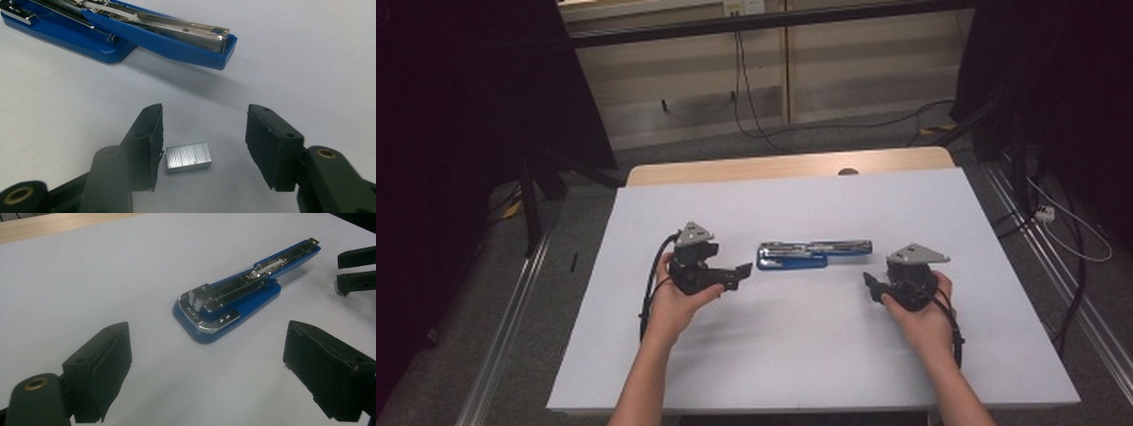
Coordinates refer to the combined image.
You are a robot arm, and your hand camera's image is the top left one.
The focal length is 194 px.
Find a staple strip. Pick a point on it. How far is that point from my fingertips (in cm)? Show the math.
Where the fingertips would meet: at (202, 117), depth ≈ 11.2 cm
Staple strip: at (188, 157), depth ≈ 10.8 cm
Forward = object depth - fingertip depth = 10.8 - 11.2 = -0.4 cm
Right of the fingertips ≈ -0.8 cm
Down from the fingertips ≈ 2.2 cm
Distance = √(forward² + right² + down²) = √((-0.4)² + (-0.8)² + 2.2²) = 2.4 cm
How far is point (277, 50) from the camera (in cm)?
17.3
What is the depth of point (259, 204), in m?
0.101
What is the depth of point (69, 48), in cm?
16.1
